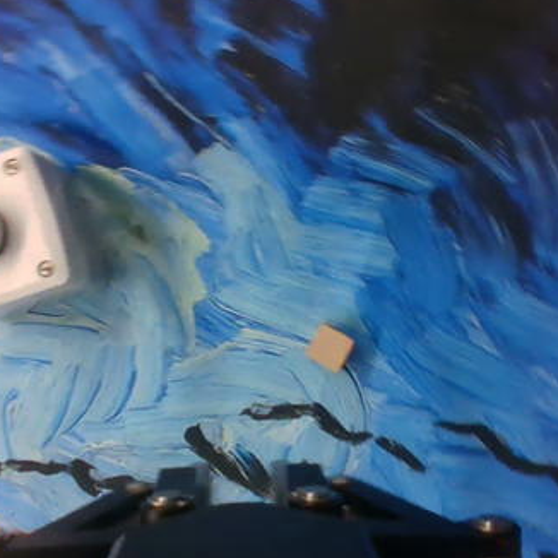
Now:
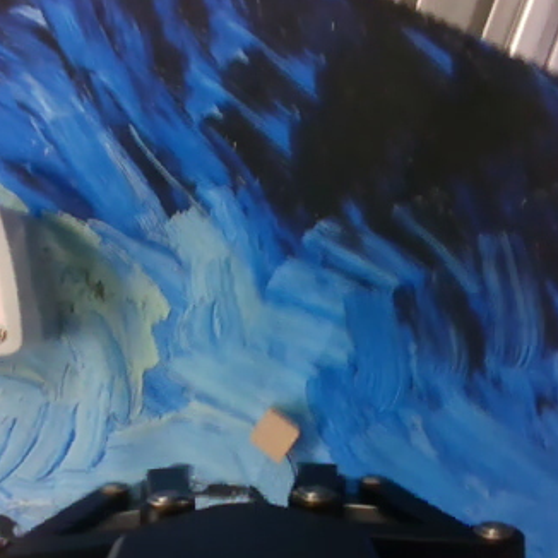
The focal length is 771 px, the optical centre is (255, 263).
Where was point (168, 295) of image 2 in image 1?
[206, 229]
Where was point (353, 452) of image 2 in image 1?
[411, 357]
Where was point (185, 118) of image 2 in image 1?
[198, 58]
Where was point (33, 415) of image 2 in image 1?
[94, 360]
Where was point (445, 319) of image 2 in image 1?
[485, 212]
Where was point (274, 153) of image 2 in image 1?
[289, 77]
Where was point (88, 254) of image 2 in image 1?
[124, 200]
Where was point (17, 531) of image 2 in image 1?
[92, 476]
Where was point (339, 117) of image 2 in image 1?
[350, 30]
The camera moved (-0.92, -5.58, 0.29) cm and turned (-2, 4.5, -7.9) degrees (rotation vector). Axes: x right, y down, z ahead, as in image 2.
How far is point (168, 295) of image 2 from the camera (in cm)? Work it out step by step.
Same point in image 1: (206, 229)
Lens distortion: small
Without the rotation = (206, 229) rotated by (2, -4.5, 7.9) degrees = (152, 191)
Disparity in y = 191 − 295 = -104 px
Pixels from centre = 191 − 263 = -72 px
Depth = (focal length × move down − pixels from centre × move ahead) / disparity = (771 × (-5.58) − (-72) × 0.29) / (-104) = (-4302.18 − (-20.88)) / (-104) = -4281.3 / (-104) = 41.2 cm
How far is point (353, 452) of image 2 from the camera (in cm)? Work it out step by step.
Same point in image 1: (411, 357)
Lens distortion: small
Without the rotation = (411, 357) rotated by (2, -4.5, 7.9) degrees = (336, 345)
Disparity in y = 345 − 452 = -107 px
Pixels from centre = 345 − 263 = 82 px
Depth = (focal length × move down − pixels from centre × move ahead) / disparity = (771 × (-5.58) − 82 × 0.29) / (-107) = (-4302.18 − 23.78) / (-107) = -4325.96 / (-107) = 40.4 cm
